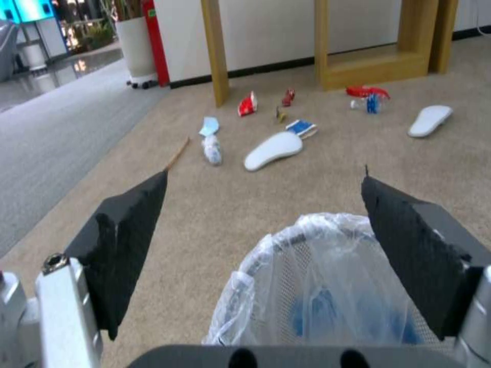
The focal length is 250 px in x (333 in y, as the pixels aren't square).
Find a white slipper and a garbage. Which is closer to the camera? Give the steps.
White slipper: pixel (285, 143), depth ≈ 98.1 cm
Garbage: pixel (248, 106), depth ≈ 137.8 cm
Depths: 98.1 < 137.8
Answer: white slipper
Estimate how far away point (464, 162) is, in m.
0.77
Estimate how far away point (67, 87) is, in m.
3.33
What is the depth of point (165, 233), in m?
0.76
